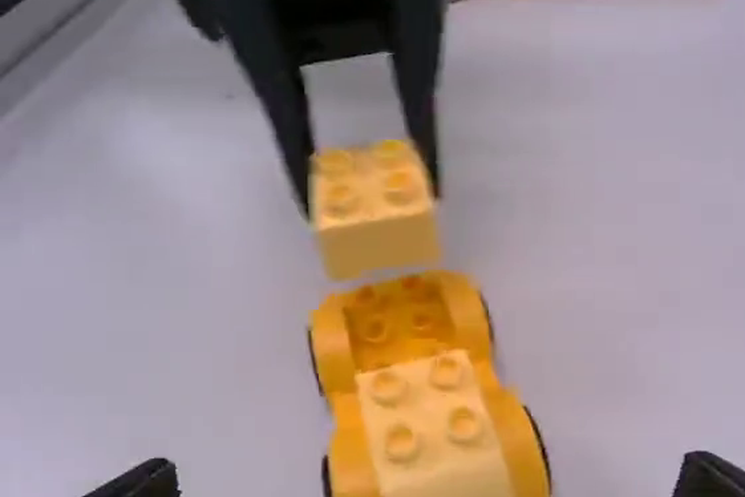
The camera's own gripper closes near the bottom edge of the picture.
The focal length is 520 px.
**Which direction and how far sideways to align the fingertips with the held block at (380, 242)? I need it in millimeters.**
13 millimeters to the left

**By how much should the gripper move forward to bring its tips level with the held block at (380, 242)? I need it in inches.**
Roughly 2.4 inches

